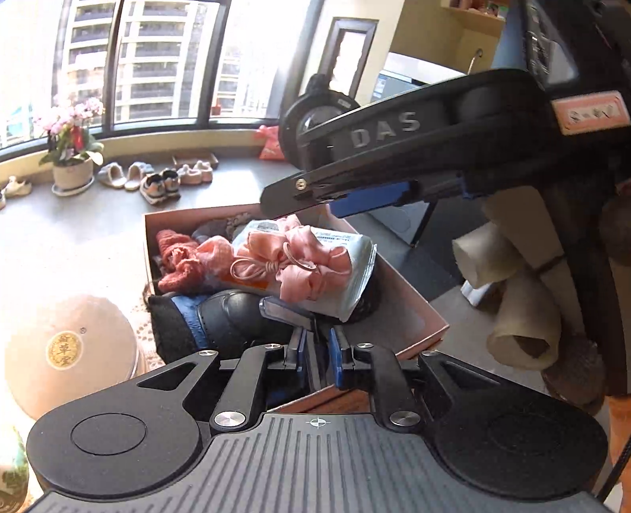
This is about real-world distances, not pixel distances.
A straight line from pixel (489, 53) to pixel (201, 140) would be 6.2 feet long.
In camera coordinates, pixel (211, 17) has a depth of 4.3 feet.
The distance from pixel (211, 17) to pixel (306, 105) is 3.1 feet.
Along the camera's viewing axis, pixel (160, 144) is 5.2 feet out.
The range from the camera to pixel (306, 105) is 4.5 feet.
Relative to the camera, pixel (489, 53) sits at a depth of 4.0 feet.
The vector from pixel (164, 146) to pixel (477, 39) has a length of 6.8 feet.
